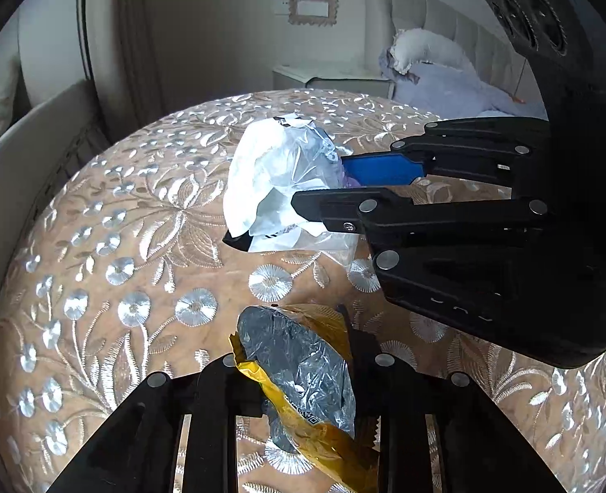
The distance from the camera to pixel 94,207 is 0.183 m.
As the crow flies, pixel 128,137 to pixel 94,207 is 0.160 m.
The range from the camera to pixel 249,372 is 0.074 m.
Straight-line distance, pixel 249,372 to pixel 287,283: 0.073 m.
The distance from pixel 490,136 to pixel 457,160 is 0.023 m.
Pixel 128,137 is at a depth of 0.277 m.
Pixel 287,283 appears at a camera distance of 0.144 m.
